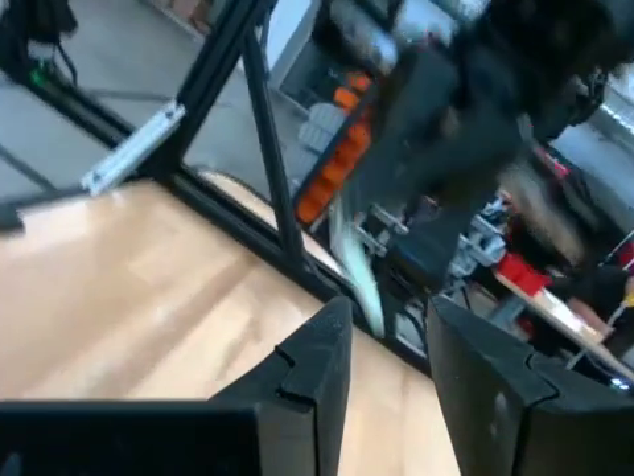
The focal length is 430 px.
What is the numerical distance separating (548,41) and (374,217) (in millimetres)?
102

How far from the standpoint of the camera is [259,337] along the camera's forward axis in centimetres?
44.1

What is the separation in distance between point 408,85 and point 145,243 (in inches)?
14.20

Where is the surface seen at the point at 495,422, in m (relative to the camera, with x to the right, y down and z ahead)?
(0.028, 0.029, 0.066)

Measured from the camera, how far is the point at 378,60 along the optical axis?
21.2 cm

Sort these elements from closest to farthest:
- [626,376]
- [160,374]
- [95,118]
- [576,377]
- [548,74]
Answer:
[576,377] → [548,74] → [160,374] → [95,118] → [626,376]

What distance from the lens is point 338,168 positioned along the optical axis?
2501 mm

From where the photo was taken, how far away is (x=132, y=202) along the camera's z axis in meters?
0.510

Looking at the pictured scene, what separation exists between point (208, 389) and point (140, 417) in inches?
13.33

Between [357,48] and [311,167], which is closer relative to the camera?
[357,48]

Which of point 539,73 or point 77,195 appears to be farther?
point 77,195

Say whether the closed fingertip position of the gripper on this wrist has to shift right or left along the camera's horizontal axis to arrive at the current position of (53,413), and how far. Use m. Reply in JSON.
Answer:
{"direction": "left", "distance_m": 0.040}

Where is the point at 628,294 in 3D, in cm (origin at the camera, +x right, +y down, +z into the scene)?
(162.8, 29.4, 212.0)

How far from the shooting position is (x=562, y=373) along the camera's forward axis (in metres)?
0.064

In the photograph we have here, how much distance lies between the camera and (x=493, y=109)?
0.181 meters

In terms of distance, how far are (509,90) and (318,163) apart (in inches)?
92.35

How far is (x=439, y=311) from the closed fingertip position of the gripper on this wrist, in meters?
0.017

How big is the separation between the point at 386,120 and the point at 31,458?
16.7 cm

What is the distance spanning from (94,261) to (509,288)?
2.072 meters

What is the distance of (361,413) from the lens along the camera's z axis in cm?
43.4

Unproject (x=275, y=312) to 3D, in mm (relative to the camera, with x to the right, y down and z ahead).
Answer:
(-47, 86, 496)

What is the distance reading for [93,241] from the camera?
0.416m

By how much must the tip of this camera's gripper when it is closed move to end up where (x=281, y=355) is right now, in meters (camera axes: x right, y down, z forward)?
(-0.024, 0.001, -0.035)

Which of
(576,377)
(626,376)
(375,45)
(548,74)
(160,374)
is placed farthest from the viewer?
(626,376)

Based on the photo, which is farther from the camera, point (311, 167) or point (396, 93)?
point (311, 167)

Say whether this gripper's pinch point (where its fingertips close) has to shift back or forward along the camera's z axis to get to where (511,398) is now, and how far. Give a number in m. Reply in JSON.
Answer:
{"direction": "back", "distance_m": 0.048}

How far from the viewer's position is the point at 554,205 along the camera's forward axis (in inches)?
7.47
